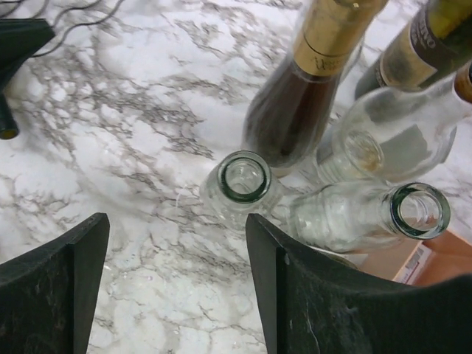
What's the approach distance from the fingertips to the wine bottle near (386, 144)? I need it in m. 0.115 m
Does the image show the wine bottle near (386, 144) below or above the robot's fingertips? above
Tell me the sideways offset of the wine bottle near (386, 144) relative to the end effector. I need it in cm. 17.4 cm to the right
